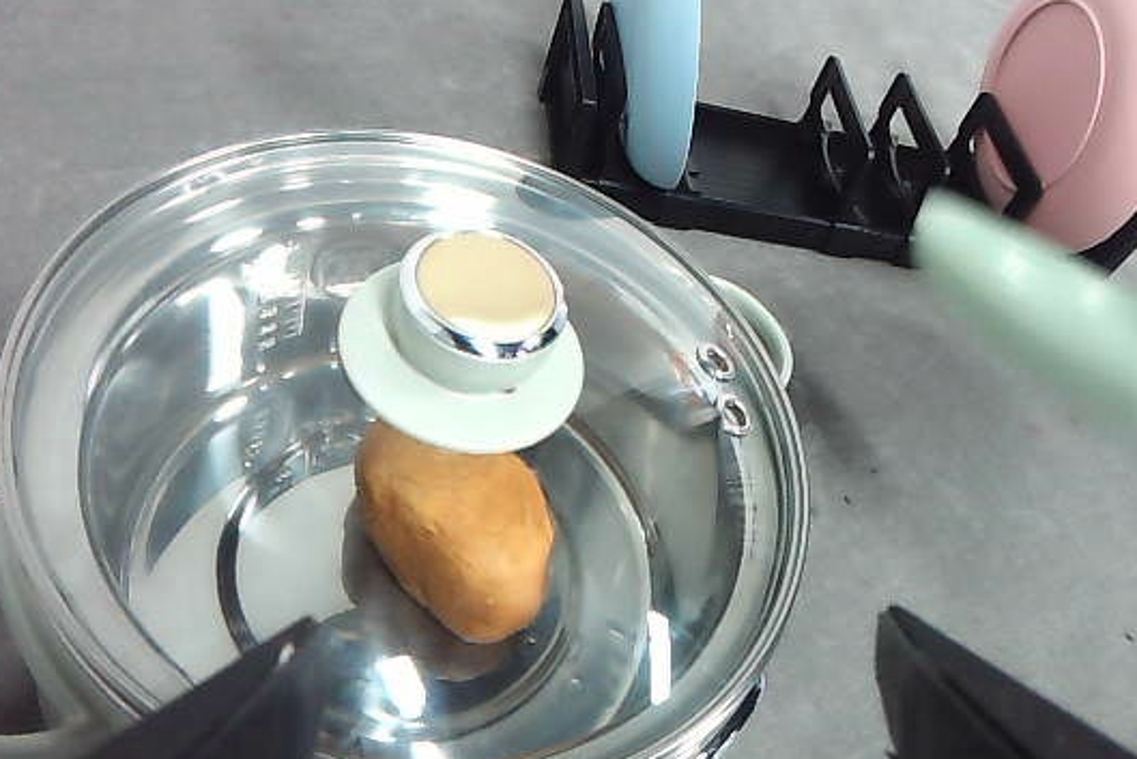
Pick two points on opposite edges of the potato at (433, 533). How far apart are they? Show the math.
True size ≈ 6.8 cm
Opposite edges: (366, 517), (550, 562)
Size in the image = √((550 − 366)² + (562 − 517)²) = 189 px
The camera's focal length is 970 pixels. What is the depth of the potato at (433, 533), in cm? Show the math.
Depth = focal length × true size / size in the image = 970 × 6.8 / 189 = 34.9 cm
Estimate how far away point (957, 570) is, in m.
0.518
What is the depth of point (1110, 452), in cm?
61.5
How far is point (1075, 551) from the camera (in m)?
0.552
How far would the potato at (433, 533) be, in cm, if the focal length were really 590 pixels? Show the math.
Depth = focal length × true size / size in the image = 590 × 6.8 / 189 = 21.2 cm
